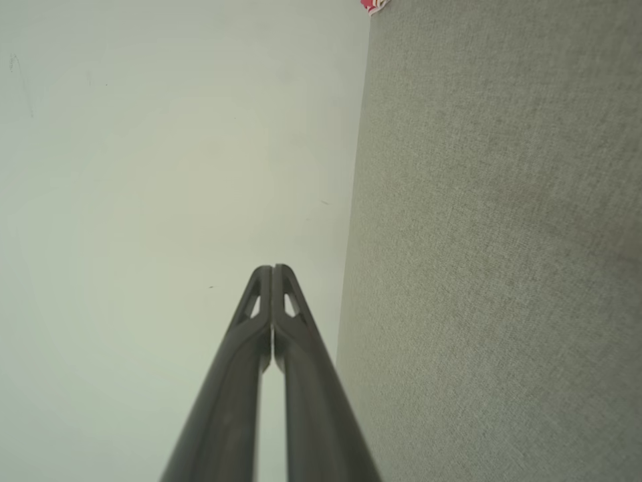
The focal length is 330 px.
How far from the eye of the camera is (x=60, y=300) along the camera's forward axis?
633 millimetres

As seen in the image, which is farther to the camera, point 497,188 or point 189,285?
point 189,285

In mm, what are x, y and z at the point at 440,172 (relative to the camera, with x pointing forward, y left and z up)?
(244, -84, 49)

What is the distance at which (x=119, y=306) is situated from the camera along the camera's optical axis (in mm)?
655

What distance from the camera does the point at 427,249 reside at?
0.263m

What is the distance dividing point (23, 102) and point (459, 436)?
709mm

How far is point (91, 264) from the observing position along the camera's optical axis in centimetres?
60.9

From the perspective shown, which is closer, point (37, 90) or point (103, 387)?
point (37, 90)

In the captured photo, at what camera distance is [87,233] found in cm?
58.1

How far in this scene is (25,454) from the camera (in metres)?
0.674

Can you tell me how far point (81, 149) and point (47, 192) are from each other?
4.30 inches

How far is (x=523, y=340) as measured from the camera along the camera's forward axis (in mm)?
176

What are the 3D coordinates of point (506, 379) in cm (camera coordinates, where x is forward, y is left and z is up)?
(18.9, -10.1, -7.6)

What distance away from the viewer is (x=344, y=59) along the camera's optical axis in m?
0.527

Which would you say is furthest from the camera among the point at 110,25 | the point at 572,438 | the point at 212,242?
the point at 212,242

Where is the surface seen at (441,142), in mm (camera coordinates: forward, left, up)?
(242, -85, 69)

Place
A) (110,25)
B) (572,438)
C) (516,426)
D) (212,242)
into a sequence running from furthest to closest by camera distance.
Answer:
(212,242)
(110,25)
(516,426)
(572,438)

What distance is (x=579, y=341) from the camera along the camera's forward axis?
0.148m

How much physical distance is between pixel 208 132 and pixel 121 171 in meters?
0.172

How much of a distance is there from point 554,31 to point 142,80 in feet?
1.781

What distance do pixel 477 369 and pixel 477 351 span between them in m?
0.012

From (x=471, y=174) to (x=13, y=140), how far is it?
67.5 cm

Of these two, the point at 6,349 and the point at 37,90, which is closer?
the point at 37,90
